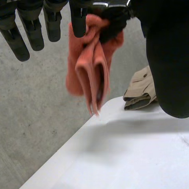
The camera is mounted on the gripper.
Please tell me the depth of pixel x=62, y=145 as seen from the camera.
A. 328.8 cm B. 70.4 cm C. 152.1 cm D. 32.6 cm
B. 70.4 cm
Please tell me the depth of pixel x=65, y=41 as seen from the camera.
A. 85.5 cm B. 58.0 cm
A. 85.5 cm
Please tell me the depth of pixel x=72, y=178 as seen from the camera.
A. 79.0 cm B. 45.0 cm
B. 45.0 cm
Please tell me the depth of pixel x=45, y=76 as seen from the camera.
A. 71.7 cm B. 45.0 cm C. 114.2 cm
A. 71.7 cm
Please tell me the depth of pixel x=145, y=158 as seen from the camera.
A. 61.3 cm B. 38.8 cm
B. 38.8 cm
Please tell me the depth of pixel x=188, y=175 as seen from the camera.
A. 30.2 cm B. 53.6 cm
A. 30.2 cm
